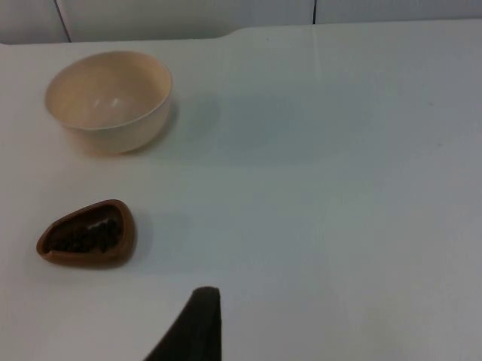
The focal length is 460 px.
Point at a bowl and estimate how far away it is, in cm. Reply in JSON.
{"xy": [109, 98], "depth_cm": 60.0}
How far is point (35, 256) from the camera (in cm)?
47.2
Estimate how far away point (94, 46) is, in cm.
72.3
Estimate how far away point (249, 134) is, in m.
0.573
